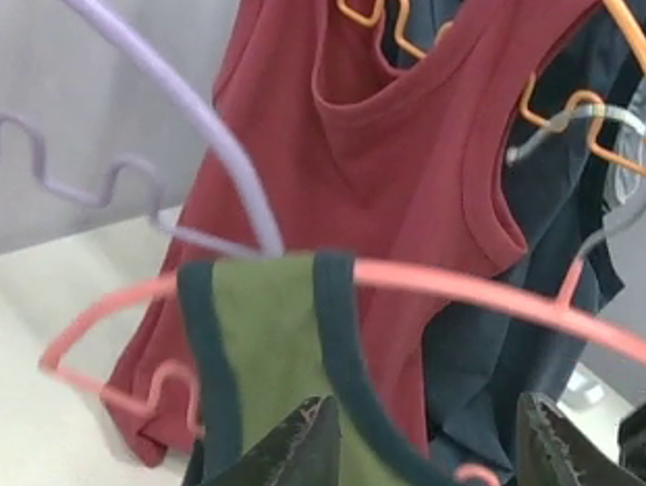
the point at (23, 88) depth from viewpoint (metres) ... 0.757
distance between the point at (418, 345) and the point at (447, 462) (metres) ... 0.118
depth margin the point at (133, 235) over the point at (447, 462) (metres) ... 0.228
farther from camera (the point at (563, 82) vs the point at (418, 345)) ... point at (418, 345)
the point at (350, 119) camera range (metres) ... 0.526
